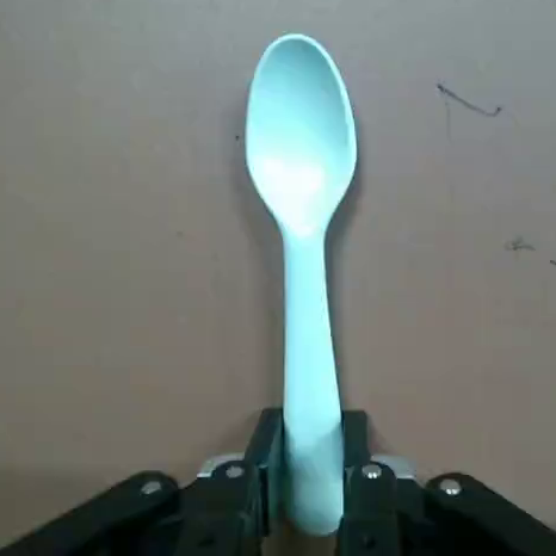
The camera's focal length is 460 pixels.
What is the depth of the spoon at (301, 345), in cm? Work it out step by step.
Physical size: about 14.5 cm
Edges: (301, 35), (301, 529)
Apparent size = 529 - 35 = 494 px
Depth = focal length * physical size / apparent size = 460 * 14.5 / 494 = 13.5 cm
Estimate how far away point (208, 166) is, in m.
0.15
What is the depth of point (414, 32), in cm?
14.0
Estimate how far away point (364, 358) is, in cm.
15.3
